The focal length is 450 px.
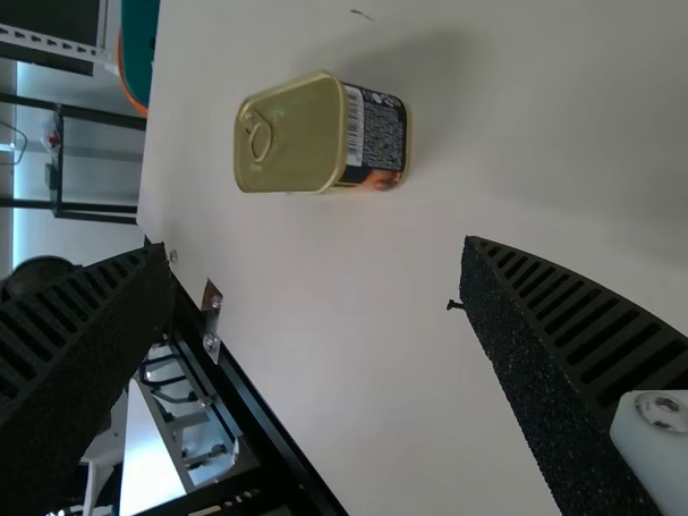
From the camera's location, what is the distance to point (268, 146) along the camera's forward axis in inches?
9.75

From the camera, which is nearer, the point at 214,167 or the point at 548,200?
the point at 548,200

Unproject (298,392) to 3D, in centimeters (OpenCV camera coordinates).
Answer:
(-3.2, 9.6, 31.8)

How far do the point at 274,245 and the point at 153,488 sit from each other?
19.96 inches

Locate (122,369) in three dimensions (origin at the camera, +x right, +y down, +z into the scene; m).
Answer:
(-0.048, 0.024, 0.096)

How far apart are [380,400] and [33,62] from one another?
122.8cm

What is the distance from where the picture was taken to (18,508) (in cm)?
6.7

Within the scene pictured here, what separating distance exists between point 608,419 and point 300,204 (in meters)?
0.263

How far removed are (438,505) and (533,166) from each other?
173 millimetres

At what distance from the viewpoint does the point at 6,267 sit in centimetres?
236.7

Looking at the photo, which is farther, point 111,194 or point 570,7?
point 111,194

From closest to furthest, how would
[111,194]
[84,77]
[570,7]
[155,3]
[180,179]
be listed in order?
1. [570,7]
2. [180,179]
3. [155,3]
4. [84,77]
5. [111,194]

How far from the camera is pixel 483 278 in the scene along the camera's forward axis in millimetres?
108

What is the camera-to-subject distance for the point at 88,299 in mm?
92

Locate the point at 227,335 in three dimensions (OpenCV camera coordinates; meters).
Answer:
(-0.106, 0.070, 0.403)

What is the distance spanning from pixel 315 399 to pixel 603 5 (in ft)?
0.861

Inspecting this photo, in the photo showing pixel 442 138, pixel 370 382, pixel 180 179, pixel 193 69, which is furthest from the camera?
pixel 180 179

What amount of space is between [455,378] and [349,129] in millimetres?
128

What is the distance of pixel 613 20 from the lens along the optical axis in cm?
15.8

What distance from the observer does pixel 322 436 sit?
29.8cm

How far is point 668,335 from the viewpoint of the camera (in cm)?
7.2

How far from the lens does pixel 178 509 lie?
13.03 inches

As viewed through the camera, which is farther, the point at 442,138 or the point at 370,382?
the point at 370,382
